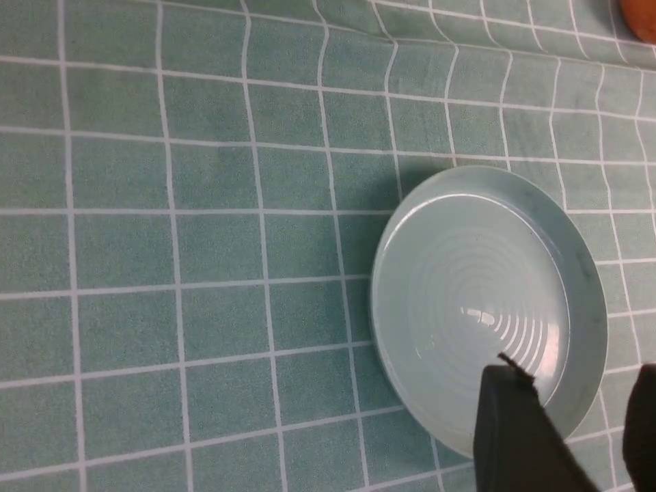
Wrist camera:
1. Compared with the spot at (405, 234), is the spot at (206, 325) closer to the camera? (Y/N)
Y
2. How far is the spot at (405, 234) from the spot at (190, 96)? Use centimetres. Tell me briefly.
My estimate is 15.0 centimeters.
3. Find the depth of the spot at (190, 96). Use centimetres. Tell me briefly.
About 35.0 centimeters.
